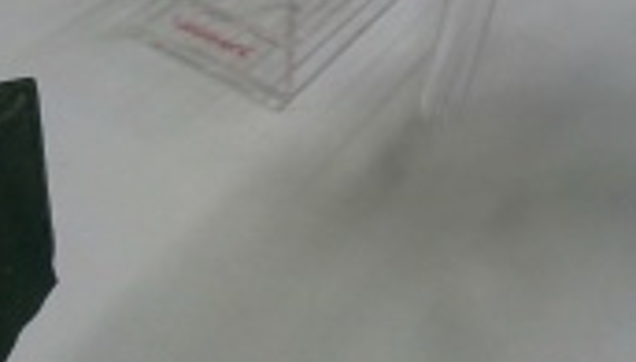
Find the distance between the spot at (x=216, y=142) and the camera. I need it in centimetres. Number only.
30.7
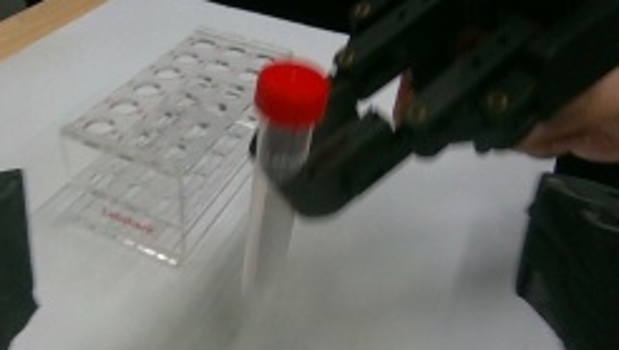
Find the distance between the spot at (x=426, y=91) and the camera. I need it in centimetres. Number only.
17.5
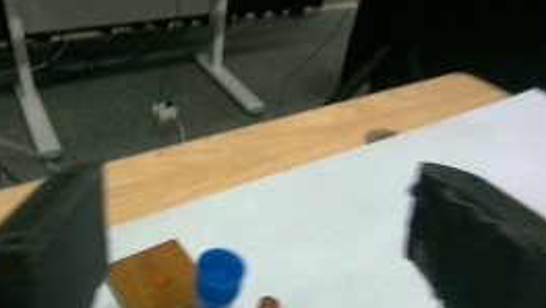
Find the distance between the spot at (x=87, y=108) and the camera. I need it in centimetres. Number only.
153.5
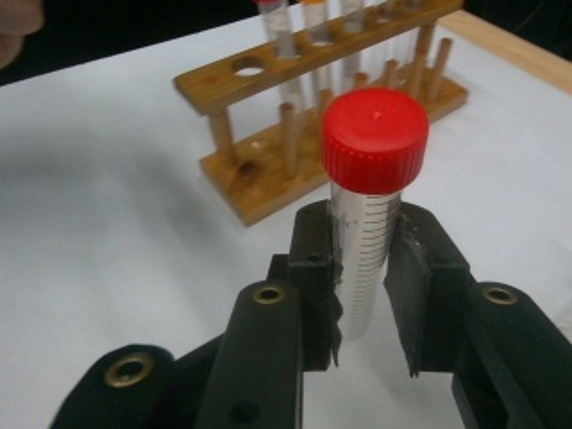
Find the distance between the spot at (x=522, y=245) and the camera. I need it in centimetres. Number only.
25.0
